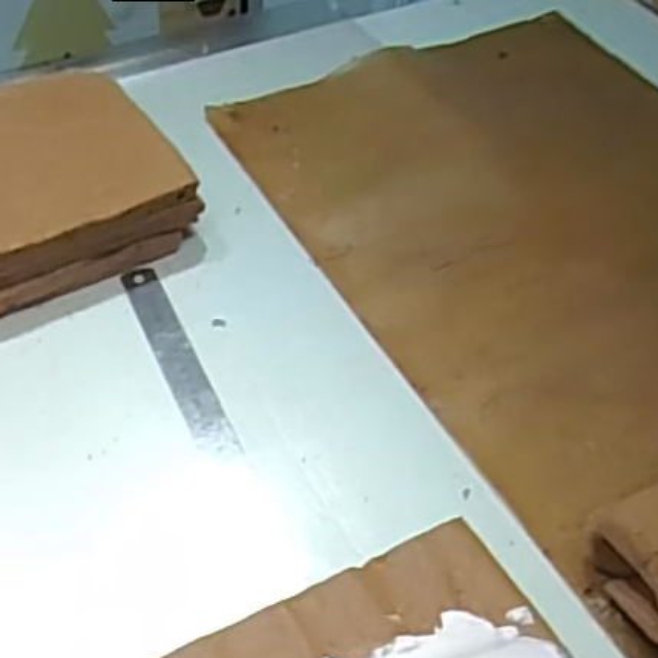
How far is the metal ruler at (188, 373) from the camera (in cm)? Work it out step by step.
Edges: (135, 271), (225, 457)
Real span ~ 14.6 cm
Span in pixels = sqrt((225 - 135)**2 + (457 - 271)**2) = 207 px
Focal length ~ 910 px
Distance from the camera = focal length * real span / span in pixels = 910 * 14.6 / 207 = 64.2 cm
